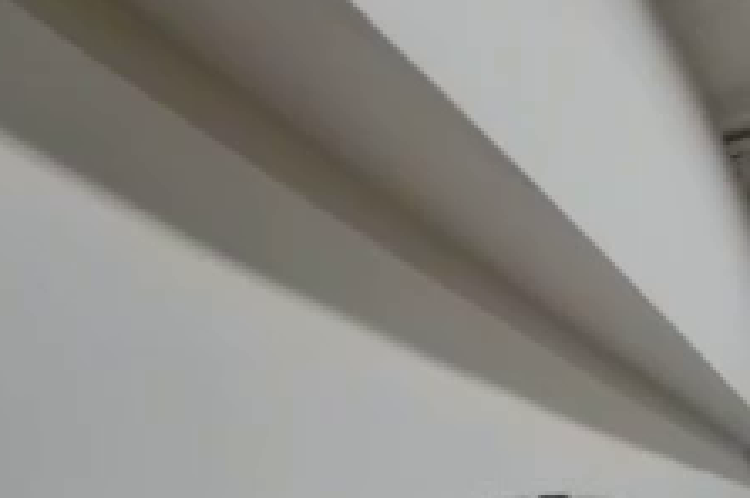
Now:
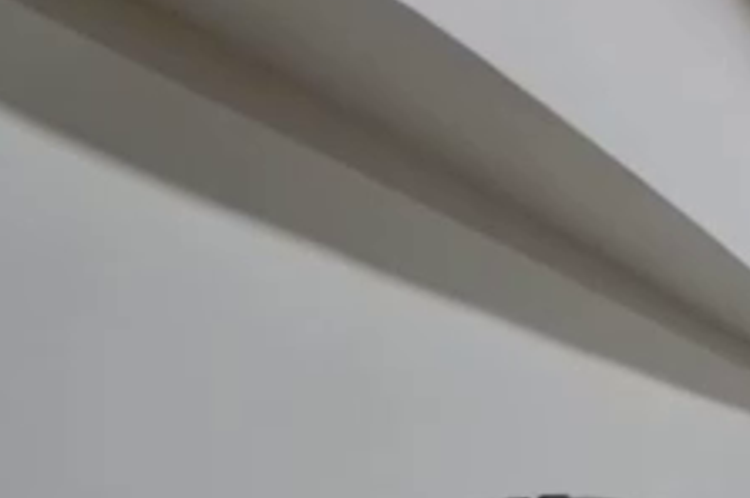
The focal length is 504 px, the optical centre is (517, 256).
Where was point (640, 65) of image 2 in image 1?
[540, 63]
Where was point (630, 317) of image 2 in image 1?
[507, 337]
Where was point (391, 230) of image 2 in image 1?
[228, 205]
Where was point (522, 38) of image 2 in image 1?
[406, 0]
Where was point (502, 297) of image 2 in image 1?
[357, 300]
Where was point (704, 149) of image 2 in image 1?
[600, 162]
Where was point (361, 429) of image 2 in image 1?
[159, 442]
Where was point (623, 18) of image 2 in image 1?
[528, 13]
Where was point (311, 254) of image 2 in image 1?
[120, 220]
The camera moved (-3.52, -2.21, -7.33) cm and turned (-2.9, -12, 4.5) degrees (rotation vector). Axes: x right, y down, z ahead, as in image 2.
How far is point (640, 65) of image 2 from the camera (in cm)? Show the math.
In image 1: (540, 63)
Lens distortion: too large to triangulate
Depth by eye ≈ 69.1 cm
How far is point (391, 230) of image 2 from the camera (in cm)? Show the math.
In image 1: (228, 205)
Lens distortion: too large to triangulate
Depth by eye ≈ 52.3 cm
